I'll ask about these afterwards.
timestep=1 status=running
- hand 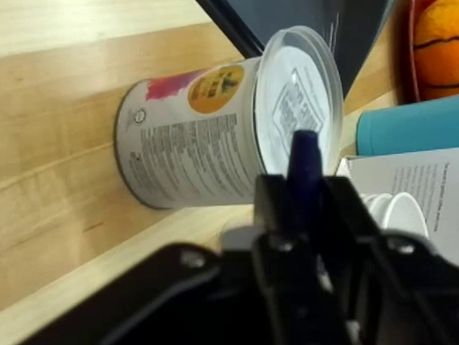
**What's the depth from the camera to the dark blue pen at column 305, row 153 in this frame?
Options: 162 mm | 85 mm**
162 mm

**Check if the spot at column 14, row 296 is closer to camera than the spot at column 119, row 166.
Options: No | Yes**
Yes

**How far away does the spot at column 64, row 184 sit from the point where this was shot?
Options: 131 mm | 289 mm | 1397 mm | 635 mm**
289 mm

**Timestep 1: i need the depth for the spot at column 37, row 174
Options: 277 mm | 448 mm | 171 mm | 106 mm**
277 mm

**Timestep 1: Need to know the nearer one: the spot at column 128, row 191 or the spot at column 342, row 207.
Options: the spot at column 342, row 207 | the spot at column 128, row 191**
the spot at column 342, row 207

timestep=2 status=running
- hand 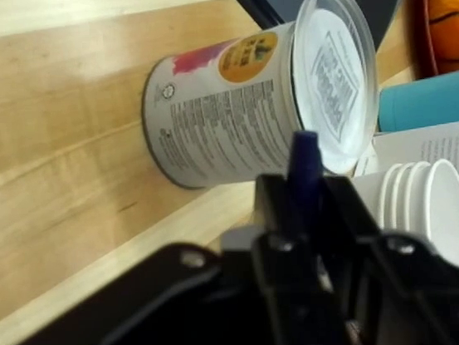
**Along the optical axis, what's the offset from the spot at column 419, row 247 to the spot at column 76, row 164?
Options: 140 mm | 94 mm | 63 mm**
140 mm

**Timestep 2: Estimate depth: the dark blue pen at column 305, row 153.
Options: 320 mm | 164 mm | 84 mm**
164 mm

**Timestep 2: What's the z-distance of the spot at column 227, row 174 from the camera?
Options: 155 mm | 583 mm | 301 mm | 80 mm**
301 mm

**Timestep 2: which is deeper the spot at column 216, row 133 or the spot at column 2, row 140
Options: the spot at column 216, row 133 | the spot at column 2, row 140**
the spot at column 216, row 133

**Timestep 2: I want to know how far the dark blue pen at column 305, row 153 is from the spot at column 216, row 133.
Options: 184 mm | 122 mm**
122 mm

